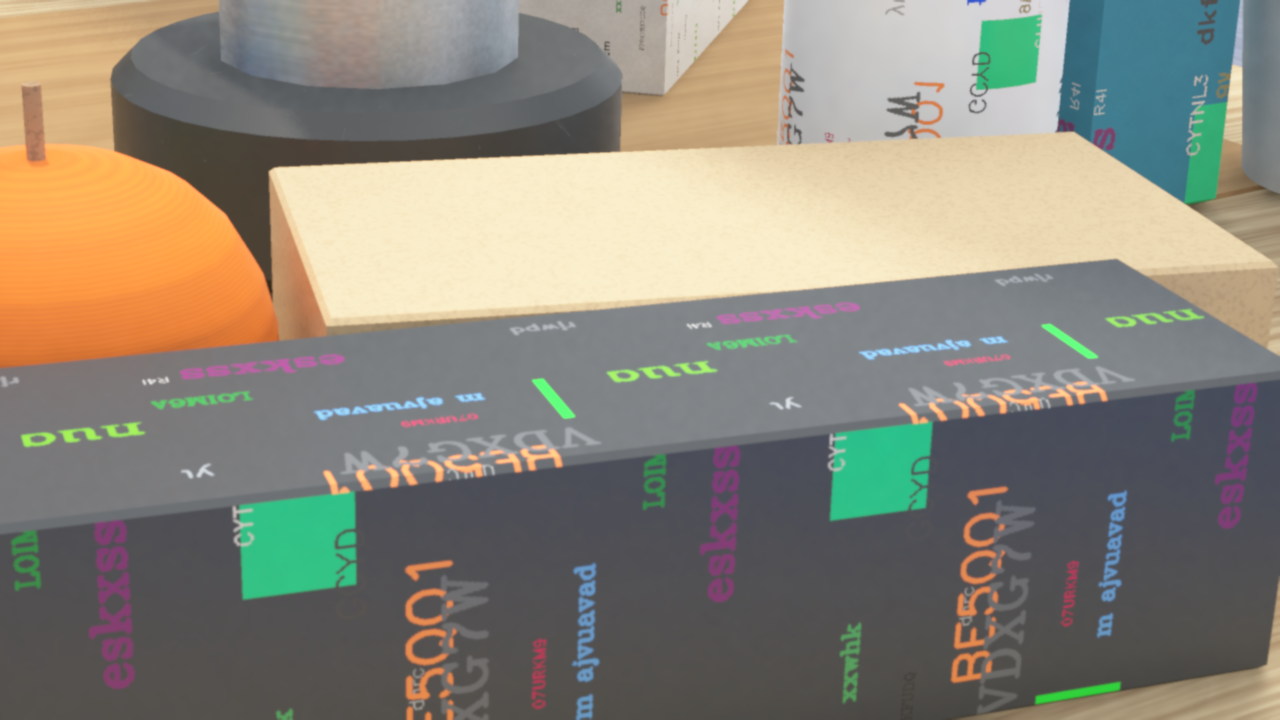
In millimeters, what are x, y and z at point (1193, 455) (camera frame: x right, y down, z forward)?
(69, 12, 289)

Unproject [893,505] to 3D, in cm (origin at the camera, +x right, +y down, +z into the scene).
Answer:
(3.0, 1.7, 27.6)

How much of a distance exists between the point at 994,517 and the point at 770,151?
0.117 m

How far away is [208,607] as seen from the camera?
0.250m

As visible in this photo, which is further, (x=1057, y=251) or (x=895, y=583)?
(x=1057, y=251)

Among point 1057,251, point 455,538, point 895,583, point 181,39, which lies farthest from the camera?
point 181,39

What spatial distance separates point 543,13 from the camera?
1.847 feet

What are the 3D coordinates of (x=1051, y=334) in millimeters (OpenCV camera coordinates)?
(53, -3, 300)

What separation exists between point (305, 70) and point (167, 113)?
2.6cm

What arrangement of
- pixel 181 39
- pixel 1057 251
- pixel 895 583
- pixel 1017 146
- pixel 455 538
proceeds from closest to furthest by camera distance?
pixel 455 538, pixel 895 583, pixel 1057 251, pixel 1017 146, pixel 181 39

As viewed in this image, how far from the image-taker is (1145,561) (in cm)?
29.3

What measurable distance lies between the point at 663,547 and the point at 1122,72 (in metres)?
0.239

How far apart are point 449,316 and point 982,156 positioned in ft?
0.378

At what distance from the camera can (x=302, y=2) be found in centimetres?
42.4

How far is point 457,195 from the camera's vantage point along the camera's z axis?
1.172 ft

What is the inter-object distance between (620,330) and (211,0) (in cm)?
38.1

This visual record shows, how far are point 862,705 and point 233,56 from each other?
0.693 ft

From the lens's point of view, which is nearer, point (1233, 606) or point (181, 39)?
point (1233, 606)

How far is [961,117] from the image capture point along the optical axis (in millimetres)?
421

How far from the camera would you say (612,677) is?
0.890ft

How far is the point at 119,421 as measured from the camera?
0.870 ft

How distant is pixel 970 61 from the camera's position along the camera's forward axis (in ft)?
1.369

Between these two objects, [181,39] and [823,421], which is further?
[181,39]
